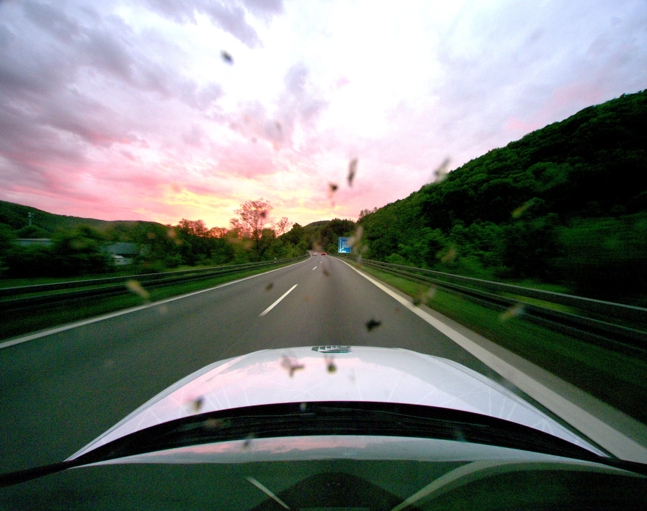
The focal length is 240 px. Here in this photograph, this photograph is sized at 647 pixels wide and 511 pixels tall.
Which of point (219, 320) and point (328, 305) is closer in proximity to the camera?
point (219, 320)

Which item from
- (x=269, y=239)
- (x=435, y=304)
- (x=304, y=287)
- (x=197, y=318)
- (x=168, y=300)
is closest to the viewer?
(x=197, y=318)

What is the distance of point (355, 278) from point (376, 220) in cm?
3004

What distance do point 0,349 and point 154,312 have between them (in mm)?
2740

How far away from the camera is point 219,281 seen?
14.0 meters

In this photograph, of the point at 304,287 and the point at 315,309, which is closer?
the point at 315,309

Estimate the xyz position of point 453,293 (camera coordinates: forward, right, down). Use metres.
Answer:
(6.79, 3.52, 1.10)

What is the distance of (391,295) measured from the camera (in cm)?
869

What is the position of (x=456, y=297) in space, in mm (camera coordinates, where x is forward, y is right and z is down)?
(6353, 3366, 1114)

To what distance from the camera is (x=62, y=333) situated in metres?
5.05

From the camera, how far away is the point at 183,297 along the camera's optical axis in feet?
31.0

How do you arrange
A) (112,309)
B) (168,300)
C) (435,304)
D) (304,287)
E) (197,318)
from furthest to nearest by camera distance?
(304,287) → (168,300) → (112,309) → (435,304) → (197,318)

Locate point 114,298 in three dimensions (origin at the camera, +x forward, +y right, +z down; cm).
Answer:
(762, -672, 138)

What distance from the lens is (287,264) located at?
35.9 m

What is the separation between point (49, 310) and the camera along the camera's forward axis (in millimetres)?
6153

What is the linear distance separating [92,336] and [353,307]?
5817mm

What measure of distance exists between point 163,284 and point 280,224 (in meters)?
43.1

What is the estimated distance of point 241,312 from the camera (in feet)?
21.2

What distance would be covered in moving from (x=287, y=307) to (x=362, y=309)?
7.15 ft

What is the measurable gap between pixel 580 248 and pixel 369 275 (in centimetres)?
1041

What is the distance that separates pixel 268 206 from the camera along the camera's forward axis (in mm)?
48431

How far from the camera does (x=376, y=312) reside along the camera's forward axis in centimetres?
632

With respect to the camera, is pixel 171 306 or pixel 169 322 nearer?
pixel 169 322
